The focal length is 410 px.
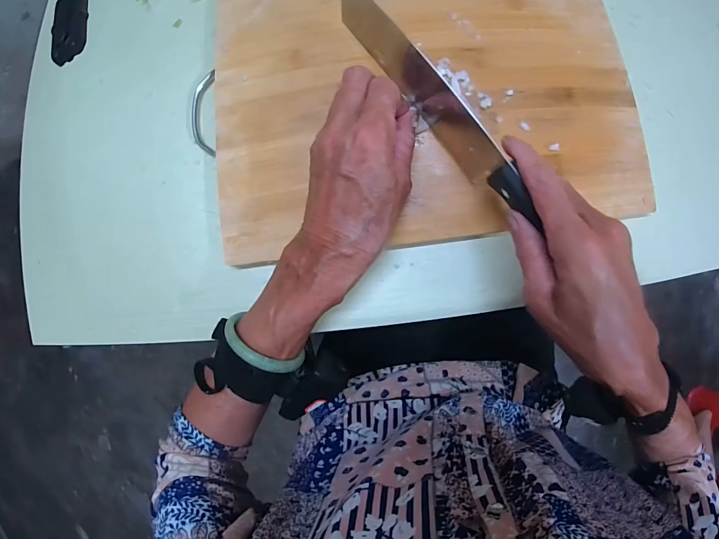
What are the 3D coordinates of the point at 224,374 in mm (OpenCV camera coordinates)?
(-103, 80, 293)

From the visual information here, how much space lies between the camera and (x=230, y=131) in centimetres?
31.9

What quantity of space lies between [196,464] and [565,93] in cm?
43.7

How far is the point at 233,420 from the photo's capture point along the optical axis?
299mm

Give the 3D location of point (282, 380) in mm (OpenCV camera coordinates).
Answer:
(-60, 87, 307)

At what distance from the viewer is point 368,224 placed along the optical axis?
0.26 m

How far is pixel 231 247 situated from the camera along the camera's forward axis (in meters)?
0.32

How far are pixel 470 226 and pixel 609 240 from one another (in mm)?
139

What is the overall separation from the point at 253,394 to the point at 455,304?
0.18m

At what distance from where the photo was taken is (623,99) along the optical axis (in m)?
0.29

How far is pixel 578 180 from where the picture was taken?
0.974ft

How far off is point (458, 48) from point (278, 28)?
156mm

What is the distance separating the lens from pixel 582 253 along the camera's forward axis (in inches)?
7.43

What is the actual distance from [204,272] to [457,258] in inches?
8.56

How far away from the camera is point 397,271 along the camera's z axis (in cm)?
33.0

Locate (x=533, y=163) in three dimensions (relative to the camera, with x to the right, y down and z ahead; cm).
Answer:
(10.1, -6.2, 21.8)

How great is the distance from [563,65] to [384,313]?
10.62 inches

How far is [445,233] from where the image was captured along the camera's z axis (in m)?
0.32
